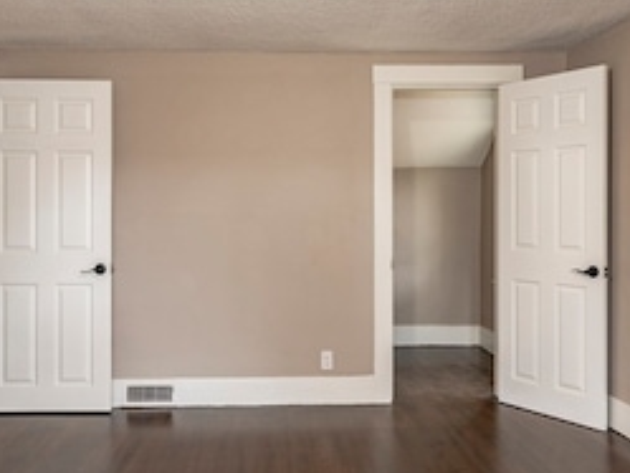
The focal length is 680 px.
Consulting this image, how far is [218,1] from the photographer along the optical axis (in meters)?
3.37

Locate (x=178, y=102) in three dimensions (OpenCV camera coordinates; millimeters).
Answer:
(-881, -867, 4364)

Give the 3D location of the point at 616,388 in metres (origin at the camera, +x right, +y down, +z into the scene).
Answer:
(1.70, 0.85, 3.90)

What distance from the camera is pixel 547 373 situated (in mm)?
4178

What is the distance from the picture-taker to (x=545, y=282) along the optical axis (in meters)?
4.18

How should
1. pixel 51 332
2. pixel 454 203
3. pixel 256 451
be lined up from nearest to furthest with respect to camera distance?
pixel 256 451, pixel 51 332, pixel 454 203

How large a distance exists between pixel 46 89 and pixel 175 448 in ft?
7.44

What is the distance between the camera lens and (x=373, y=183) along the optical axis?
4453mm

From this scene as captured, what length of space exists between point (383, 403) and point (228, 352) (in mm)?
1048

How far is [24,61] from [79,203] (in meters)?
1.00

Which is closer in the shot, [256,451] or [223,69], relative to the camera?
[256,451]

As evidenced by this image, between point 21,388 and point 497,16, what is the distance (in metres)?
3.52

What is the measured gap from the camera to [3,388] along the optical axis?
4.17 m

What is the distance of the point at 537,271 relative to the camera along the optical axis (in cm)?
423

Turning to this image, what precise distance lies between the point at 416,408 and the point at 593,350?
3.74 ft

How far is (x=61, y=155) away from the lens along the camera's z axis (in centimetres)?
416

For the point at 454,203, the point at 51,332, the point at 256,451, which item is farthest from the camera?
the point at 454,203

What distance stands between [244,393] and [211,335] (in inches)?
16.8

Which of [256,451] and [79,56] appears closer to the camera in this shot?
[256,451]

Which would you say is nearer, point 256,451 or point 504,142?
point 256,451

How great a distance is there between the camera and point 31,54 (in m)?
4.29

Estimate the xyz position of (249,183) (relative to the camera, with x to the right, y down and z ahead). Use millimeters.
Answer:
(-429, -350, 4418)

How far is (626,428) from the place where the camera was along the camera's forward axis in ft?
12.4
